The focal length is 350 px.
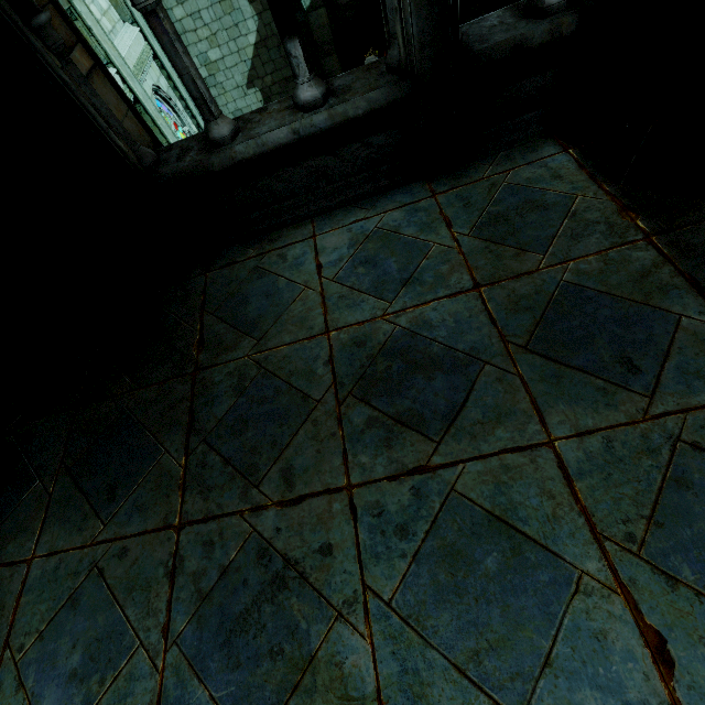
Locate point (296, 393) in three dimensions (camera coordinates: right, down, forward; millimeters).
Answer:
(-471, 350, 2984)

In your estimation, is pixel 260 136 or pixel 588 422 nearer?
pixel 588 422

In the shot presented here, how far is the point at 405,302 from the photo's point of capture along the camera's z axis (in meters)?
3.16

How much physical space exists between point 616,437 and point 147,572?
3329 millimetres

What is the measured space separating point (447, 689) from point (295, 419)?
1854mm

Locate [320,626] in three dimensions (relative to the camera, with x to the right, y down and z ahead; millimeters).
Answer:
(-195, 1641, 2113)

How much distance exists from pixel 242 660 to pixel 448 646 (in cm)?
124

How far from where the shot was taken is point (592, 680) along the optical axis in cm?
171

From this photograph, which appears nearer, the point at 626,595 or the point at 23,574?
the point at 626,595

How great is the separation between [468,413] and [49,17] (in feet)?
14.5

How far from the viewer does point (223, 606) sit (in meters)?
2.31

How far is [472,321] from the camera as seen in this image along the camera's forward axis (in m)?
2.88

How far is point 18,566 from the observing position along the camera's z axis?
2875 millimetres

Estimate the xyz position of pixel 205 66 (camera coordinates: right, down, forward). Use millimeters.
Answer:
(-4931, -9586, 11820)

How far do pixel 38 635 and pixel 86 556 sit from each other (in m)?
0.53

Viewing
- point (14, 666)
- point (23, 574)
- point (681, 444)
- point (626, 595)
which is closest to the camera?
point (626, 595)

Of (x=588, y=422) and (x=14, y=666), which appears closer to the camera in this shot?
(x=588, y=422)

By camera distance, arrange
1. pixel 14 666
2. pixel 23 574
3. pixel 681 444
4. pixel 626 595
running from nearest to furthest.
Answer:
pixel 626 595 < pixel 681 444 < pixel 14 666 < pixel 23 574

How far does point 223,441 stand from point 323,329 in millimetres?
1288

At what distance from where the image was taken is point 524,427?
2359 millimetres

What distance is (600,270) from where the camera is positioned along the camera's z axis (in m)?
2.79

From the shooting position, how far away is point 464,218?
11.4 ft

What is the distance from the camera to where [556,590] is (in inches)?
74.9
